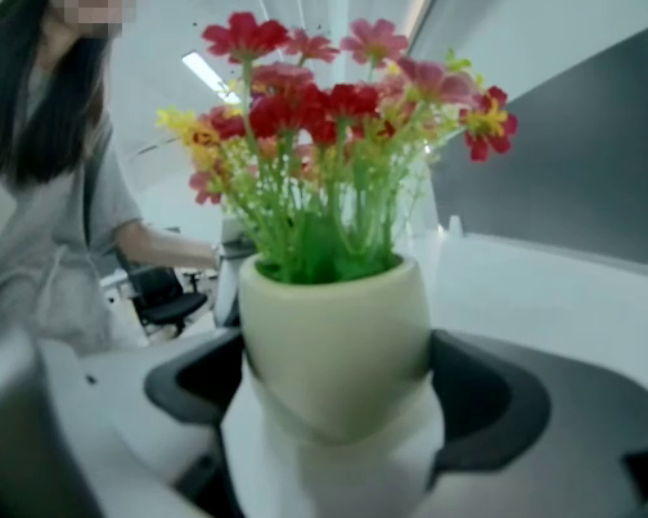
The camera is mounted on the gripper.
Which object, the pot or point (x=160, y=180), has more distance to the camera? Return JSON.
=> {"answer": "point (x=160, y=180)"}
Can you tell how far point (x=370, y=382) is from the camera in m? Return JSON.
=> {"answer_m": 0.078}
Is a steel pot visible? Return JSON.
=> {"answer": false}
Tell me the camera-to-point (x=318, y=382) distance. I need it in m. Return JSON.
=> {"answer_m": 0.078}
